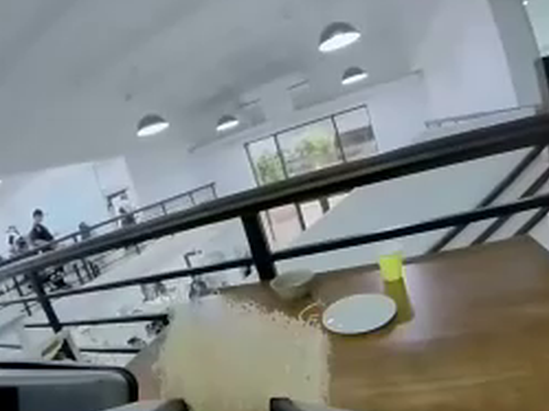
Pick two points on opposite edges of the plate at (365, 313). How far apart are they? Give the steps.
True size ≈ 14.7 cm
Opposite edges: (326, 313), (394, 313)
Apparent size = 394 - 326 = 68 px
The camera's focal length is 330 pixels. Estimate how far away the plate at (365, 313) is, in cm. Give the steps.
Depth = focal length × true size / apparent size = 330 × 14.7 / 68 = 71.3 cm
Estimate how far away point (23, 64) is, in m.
3.749
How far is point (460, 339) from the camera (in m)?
0.487
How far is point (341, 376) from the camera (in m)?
0.518
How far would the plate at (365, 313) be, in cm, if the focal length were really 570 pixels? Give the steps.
Depth = focal length × true size / apparent size = 570 × 14.7 / 68 = 123.2 cm
